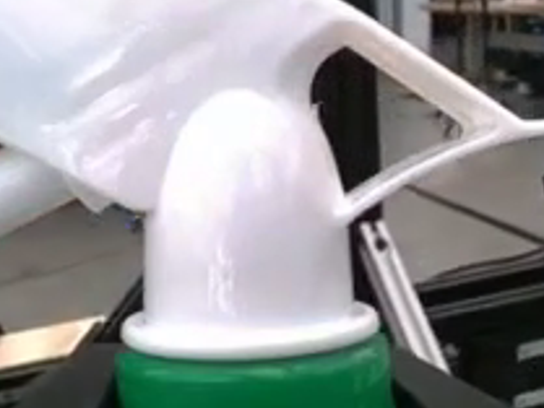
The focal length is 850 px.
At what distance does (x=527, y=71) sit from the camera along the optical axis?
15.736 feet

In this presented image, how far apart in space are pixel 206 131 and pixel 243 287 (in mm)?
18

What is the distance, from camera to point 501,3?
4.67 m

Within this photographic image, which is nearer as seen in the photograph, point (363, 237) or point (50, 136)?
point (50, 136)

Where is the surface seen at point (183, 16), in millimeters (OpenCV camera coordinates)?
(-10, -21, 96)

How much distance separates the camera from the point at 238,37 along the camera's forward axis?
0.10 metres

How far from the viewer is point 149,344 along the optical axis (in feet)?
0.28

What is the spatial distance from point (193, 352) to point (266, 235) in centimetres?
1.5

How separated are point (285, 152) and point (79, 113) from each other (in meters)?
0.03

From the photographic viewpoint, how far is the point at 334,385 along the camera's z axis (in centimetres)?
8.4

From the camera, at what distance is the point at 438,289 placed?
28.61 inches

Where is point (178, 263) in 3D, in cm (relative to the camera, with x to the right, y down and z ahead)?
(-1.0, 0.7, 9.0)

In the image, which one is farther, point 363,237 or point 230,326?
point 363,237

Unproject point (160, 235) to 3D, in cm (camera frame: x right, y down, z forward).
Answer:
(-1.3, 0.4, 9.3)

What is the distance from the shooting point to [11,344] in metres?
0.69

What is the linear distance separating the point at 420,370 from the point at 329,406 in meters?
0.02

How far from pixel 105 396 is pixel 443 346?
0.62 m

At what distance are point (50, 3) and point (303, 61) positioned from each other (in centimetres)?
3.0

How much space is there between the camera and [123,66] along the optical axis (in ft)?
0.32

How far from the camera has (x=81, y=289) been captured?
3.10 metres
